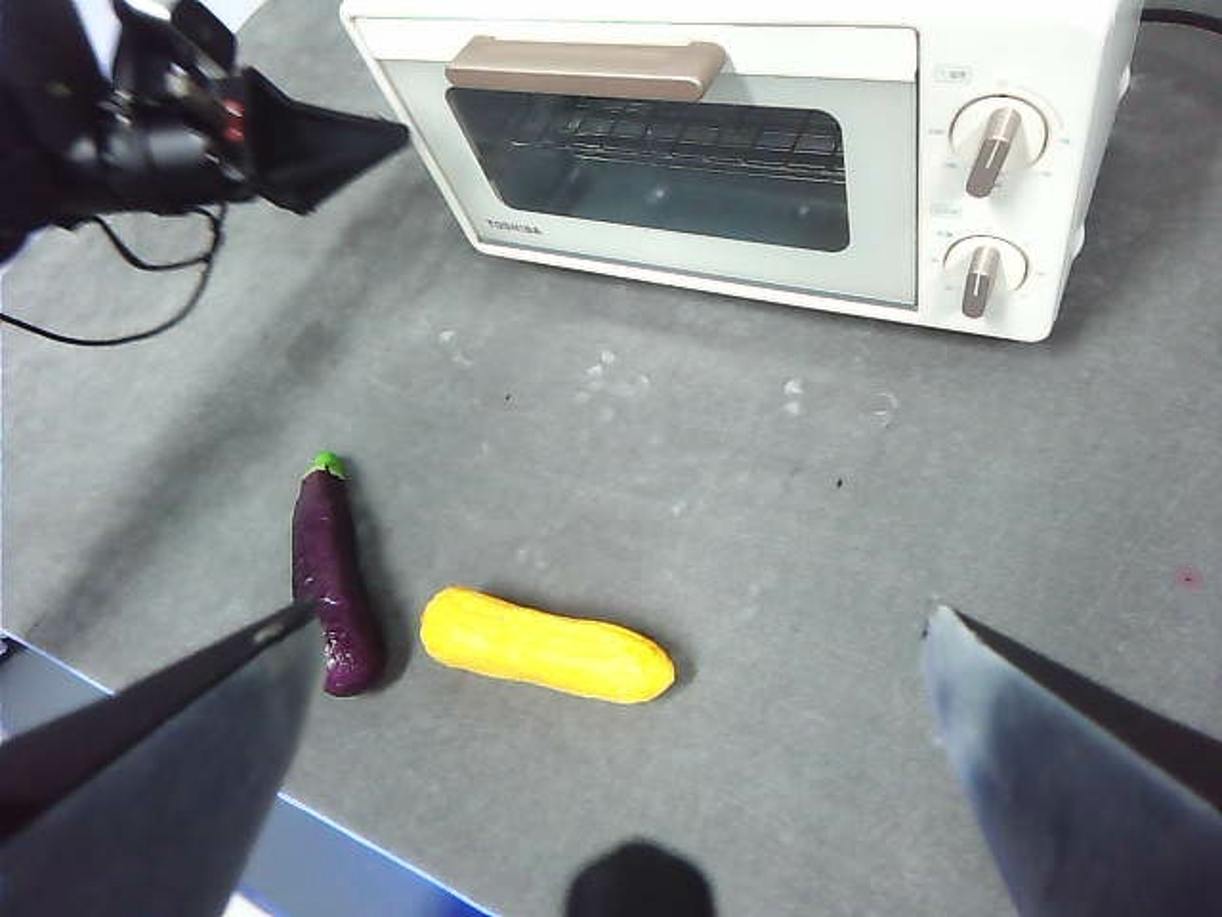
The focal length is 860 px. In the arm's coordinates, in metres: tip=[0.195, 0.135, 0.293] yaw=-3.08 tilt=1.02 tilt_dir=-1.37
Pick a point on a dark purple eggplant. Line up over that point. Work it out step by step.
Dark purple eggplant: pixel (329, 581)
Spot straight below the gripper: (770, 915)
Gap right in the picture ~ -0.217 m
Gap up in the picture ~ 0.159 m
Picture right, in the arm's axes = (cos(yaw), sin(yaw)) = (cos(-3.08), sin(-3.08)) = (-0.998, -0.062)
Picture up, in the arm's axes = (-sin(yaw), cos(yaw)) = (0.062, -0.998)
Move = gap right * picture right + gap up * picture up = -0.217 * (-0.998, -0.062) + 0.159 * (0.062, -0.998) = (0.226, -0.145) m
Goal = tip + move = (0.195, 0.135) + (0.226, -0.145) = (0.421, -0.010) m
Length of the move = sqrt(0.226**2 + (-0.145)**2) = 0.269 m
Already lined up (within 0.02 m)? 0.269 >= 0.02, so no
